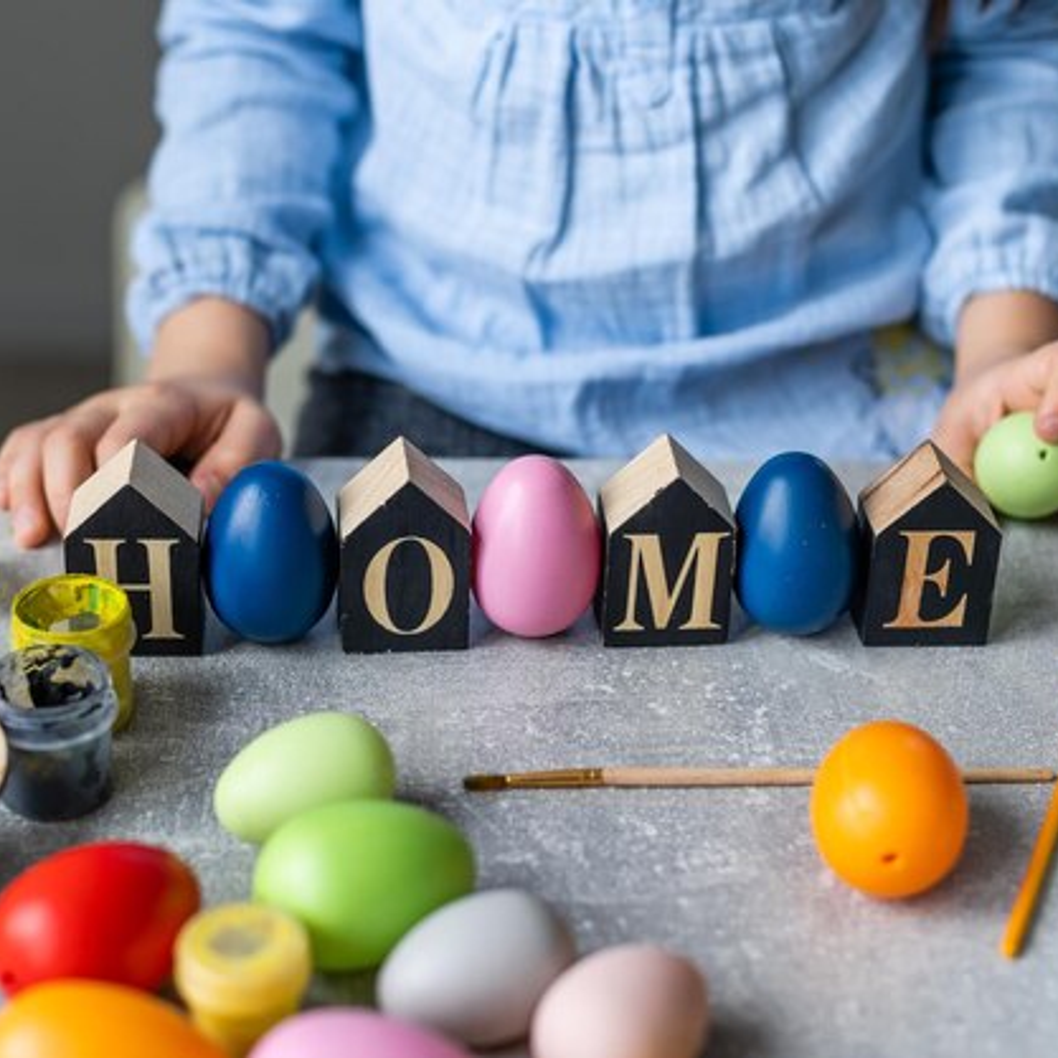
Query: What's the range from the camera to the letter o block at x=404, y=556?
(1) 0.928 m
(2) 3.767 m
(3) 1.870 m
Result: 1
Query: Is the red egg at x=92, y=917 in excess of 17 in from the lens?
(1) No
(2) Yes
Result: 2
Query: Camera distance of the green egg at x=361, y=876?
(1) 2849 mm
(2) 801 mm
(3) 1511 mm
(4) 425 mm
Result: 2
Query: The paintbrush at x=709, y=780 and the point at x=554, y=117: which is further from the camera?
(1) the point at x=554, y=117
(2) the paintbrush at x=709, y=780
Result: 1
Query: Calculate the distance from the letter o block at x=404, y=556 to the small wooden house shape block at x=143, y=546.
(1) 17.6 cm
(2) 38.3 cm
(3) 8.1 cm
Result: 3
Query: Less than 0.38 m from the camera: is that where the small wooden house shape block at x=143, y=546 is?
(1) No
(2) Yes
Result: 1
